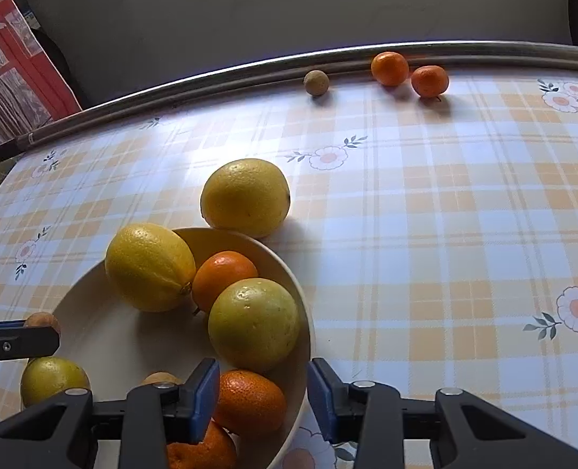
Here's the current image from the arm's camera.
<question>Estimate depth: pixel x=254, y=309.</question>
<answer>It's 18.7 centimetres away.</answer>
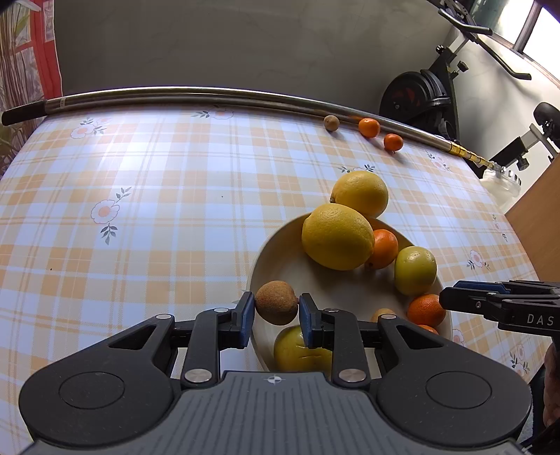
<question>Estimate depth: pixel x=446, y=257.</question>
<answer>It's 29.3 centimetres away.</answer>
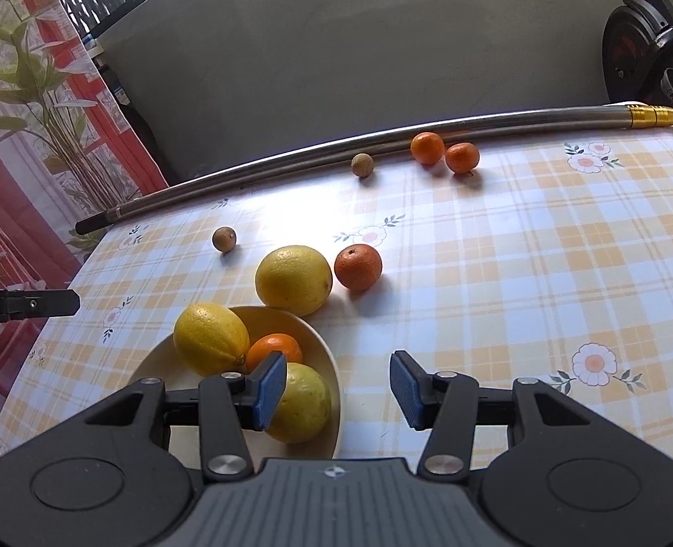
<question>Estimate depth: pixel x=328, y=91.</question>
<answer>It's 134.2 centimetres away.</answer>
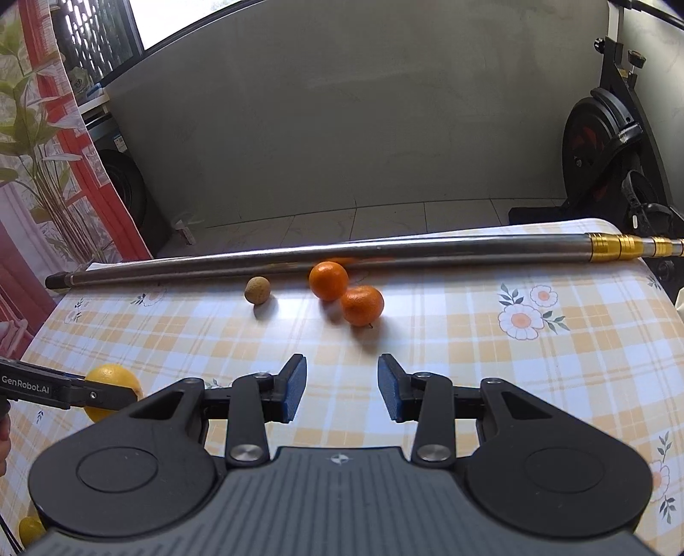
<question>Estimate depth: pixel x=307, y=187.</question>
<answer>It's 138.0 centimetres away.</answer>
